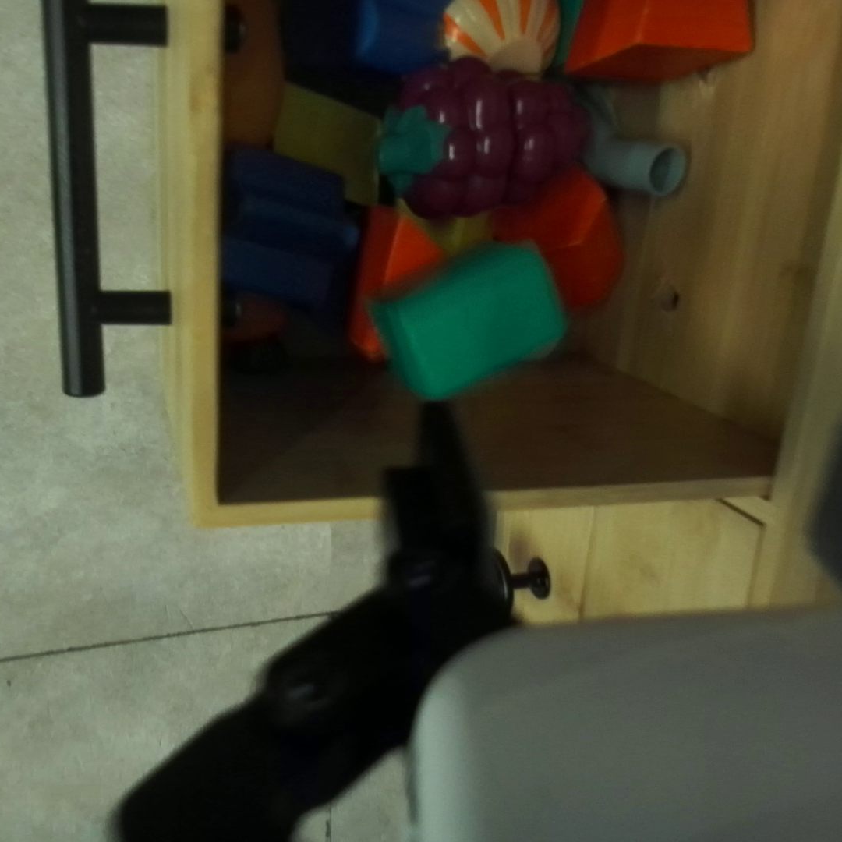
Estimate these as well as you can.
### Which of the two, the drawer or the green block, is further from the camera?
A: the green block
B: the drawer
A

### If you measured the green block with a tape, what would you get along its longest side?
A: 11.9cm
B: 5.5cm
B

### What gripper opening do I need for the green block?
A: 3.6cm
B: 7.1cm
A

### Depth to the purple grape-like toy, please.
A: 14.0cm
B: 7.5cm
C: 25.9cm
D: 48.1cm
C

